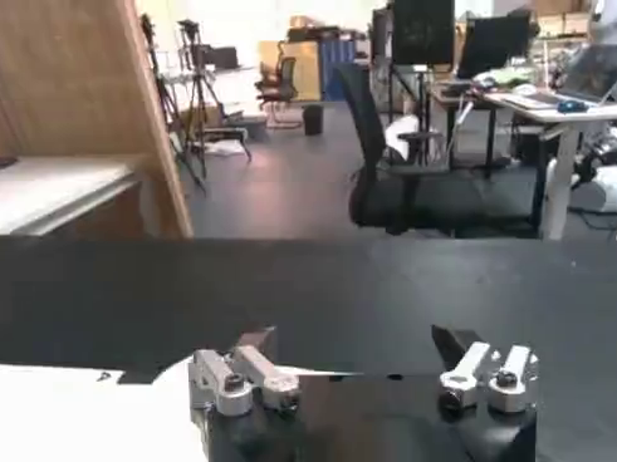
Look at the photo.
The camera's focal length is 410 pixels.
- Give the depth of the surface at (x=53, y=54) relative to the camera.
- 1415 mm, roughly.
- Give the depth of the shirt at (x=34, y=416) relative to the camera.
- 357 mm, roughly.
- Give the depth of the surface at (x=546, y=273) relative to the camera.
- 475 mm, roughly.
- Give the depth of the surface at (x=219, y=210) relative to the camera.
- 3304 mm, roughly.
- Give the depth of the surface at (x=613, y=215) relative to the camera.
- 2328 mm, roughly.
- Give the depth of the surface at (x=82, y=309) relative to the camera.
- 518 mm, roughly.
